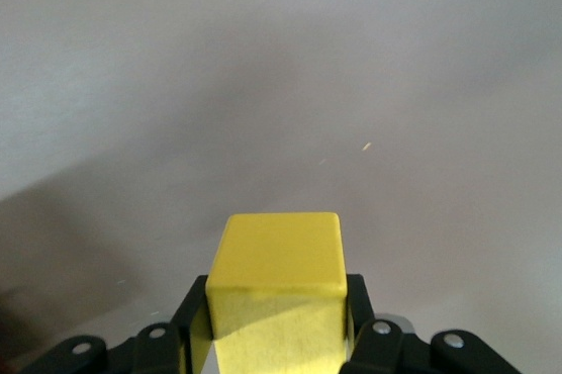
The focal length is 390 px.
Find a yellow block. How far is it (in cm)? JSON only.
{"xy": [277, 276], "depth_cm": 13.4}
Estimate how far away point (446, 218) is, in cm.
40.9
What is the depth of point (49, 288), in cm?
43.5
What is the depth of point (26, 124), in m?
0.363
